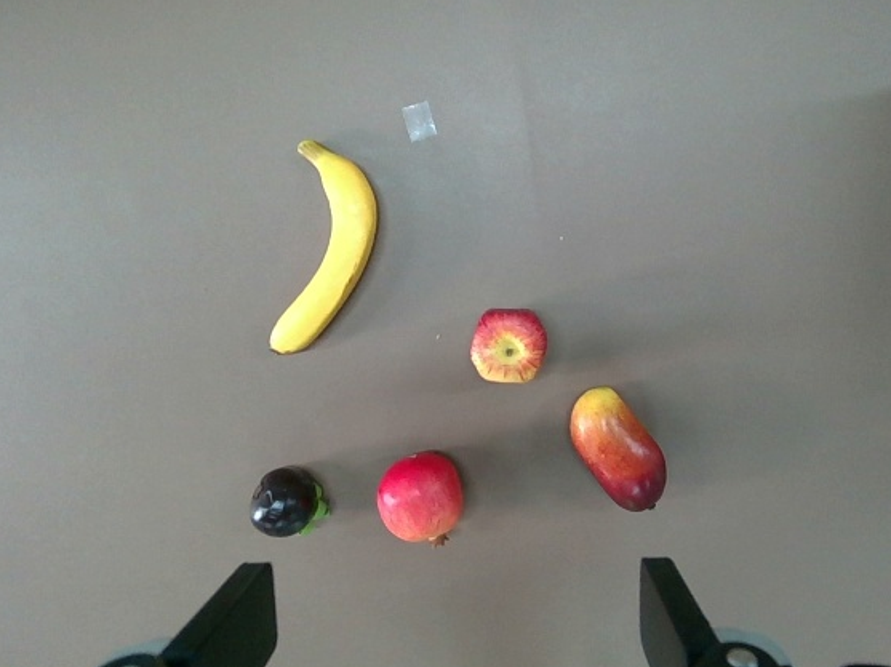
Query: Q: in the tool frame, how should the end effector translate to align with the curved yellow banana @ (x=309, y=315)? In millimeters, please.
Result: Adjust 157 millimeters to the left and 50 millimeters up.
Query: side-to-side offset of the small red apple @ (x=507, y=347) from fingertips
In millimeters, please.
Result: My estimate is 15 millimeters to the right.
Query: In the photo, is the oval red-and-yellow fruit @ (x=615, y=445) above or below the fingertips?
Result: In the photo, the oval red-and-yellow fruit @ (x=615, y=445) is above the fingertips.
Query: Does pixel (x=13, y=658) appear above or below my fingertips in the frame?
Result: Pixel (x=13, y=658) appears below the fingertips in the frame.
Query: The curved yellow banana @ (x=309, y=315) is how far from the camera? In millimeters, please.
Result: Its depth is about 541 millimeters.
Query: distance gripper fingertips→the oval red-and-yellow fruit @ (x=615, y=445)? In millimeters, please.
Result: Looks like 393 millimeters.
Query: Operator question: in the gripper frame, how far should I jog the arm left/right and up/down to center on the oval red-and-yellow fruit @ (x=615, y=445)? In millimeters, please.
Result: The alignment correction needed for the oval red-and-yellow fruit @ (x=615, y=445) in the end effector's frame is 109 millimeters to the right and 63 millimeters down.
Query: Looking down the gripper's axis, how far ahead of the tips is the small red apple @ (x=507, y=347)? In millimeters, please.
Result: Looks like 356 millimeters.
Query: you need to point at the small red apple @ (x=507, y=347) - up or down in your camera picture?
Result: Camera frame says up.
